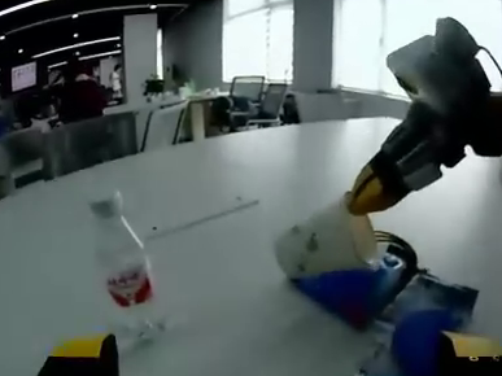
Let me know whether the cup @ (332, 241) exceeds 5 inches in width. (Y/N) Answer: N
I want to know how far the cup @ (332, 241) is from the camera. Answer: Its depth is about 0.236 metres.
